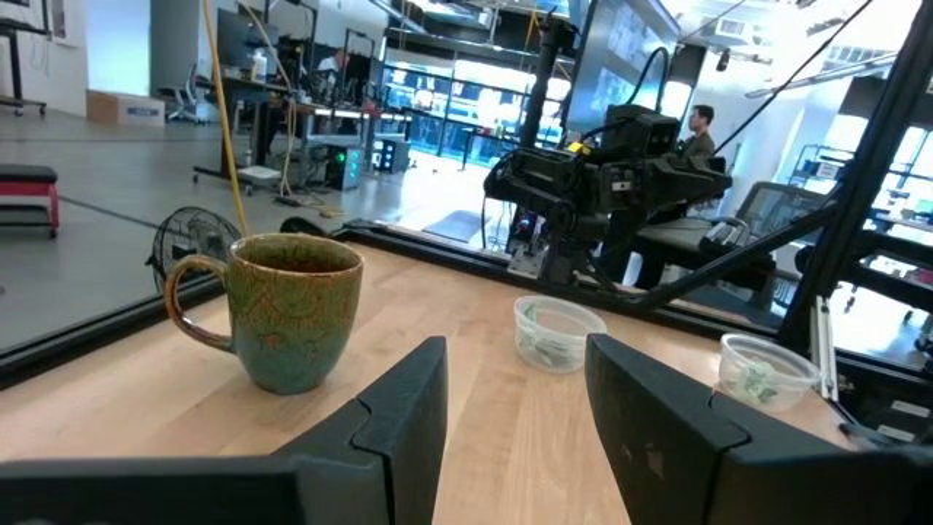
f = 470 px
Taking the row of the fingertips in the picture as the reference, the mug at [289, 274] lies above it.
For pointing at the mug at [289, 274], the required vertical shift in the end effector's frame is down.
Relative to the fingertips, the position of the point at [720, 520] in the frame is lower.
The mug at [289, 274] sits 27.2 cm from the gripper's fingertips.
